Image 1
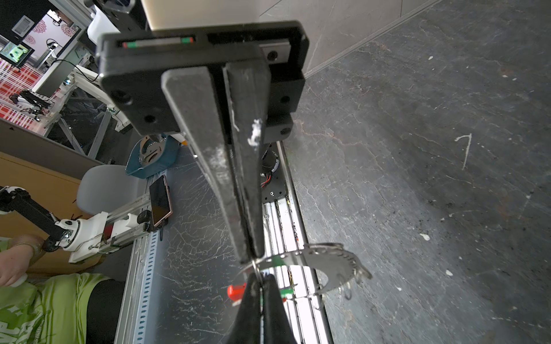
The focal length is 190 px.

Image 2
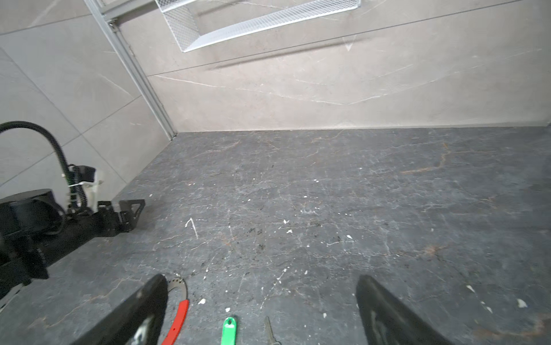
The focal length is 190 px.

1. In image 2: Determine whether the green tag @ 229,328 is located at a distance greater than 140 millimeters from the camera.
Yes
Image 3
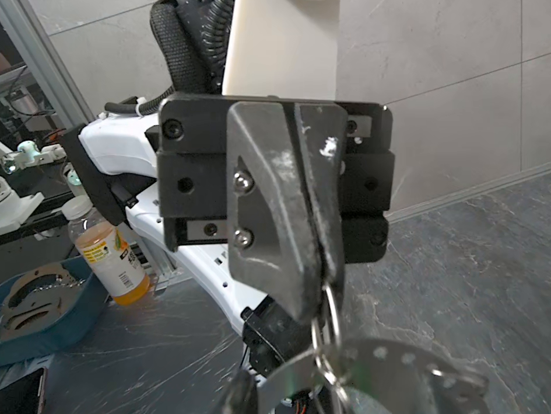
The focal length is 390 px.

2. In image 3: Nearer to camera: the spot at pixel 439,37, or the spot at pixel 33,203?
spot at pixel 439,37
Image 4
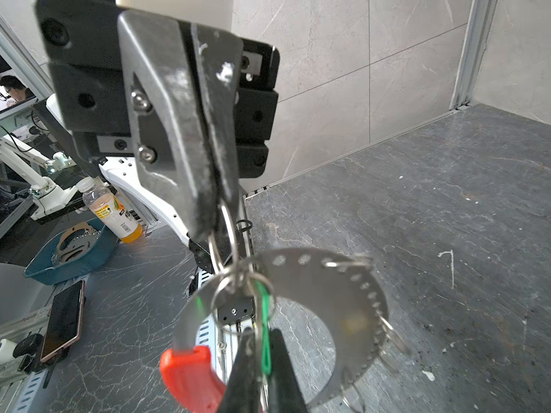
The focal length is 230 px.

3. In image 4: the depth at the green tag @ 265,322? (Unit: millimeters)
83
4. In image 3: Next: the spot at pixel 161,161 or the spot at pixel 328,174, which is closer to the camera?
spot at pixel 328,174
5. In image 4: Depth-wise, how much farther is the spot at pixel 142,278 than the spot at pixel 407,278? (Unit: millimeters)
159
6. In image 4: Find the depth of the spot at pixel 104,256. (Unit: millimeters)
616
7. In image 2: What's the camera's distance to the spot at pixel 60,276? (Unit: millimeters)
464
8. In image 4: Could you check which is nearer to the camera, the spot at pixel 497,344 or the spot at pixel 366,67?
spot at pixel 497,344
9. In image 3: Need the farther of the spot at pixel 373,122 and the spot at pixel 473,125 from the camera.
spot at pixel 473,125
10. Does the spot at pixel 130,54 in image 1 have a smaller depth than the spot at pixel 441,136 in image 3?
Yes
